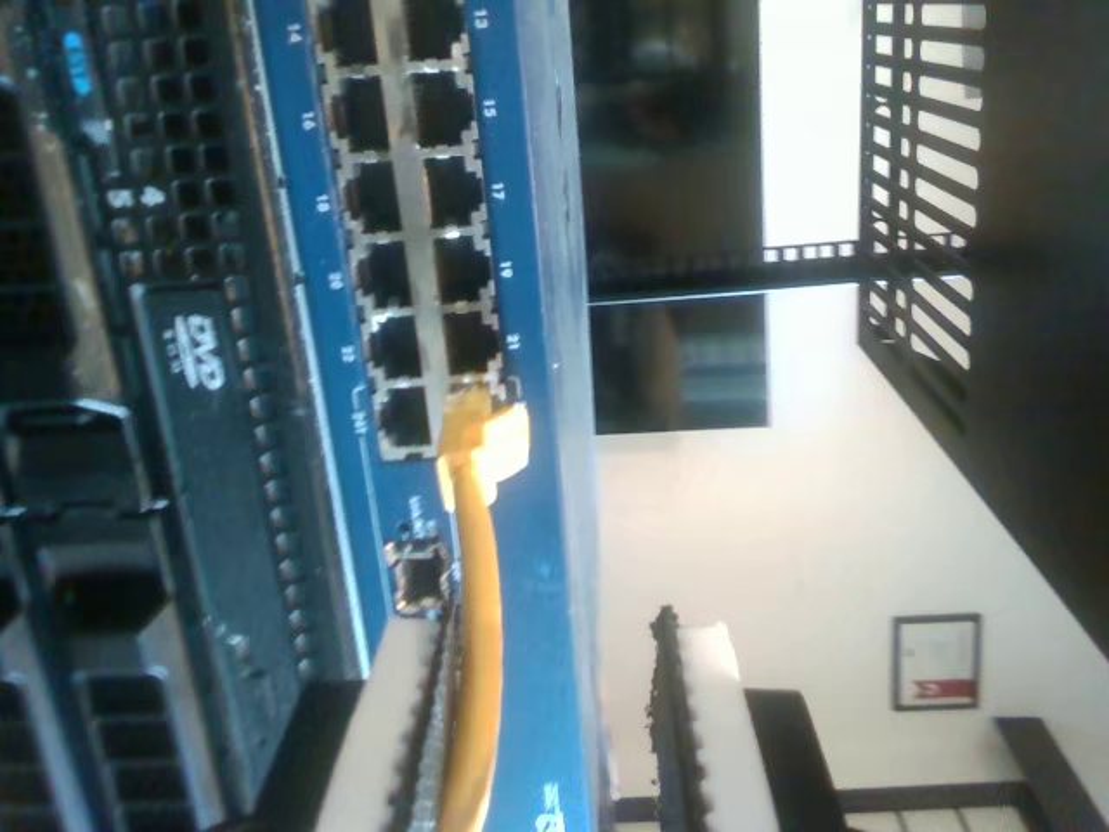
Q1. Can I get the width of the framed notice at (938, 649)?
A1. approx. 30.3 cm

